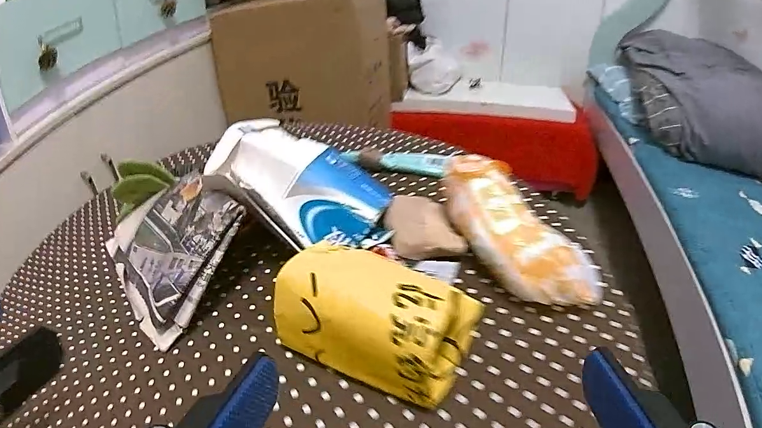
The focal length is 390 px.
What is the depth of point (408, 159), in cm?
34.0
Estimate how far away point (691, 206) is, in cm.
80.1
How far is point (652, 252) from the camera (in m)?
0.879
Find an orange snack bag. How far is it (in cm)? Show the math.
Location: (521, 240)
Opposite edges: (486, 266), (539, 218)
Span in the image = √((539 - 486)² + (266 - 218)²) = 72 px
True span ≈ 4.4 cm
Depth = focal length · true span / span in the image = 390 · 4.4 / 72 = 23.8 cm
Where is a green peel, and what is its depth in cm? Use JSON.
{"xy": [139, 179], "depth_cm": 24.1}
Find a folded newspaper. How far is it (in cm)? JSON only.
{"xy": [180, 252], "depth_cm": 21.2}
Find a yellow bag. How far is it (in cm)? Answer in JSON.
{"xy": [374, 329], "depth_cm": 16.3}
